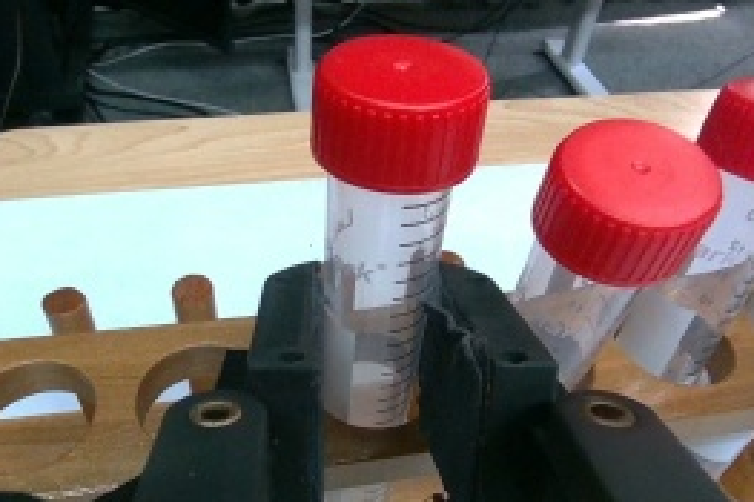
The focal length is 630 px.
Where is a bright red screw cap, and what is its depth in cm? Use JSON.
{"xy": [402, 87], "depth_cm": 6.4}
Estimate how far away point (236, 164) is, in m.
0.338
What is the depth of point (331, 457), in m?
0.092
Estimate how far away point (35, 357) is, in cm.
11.3
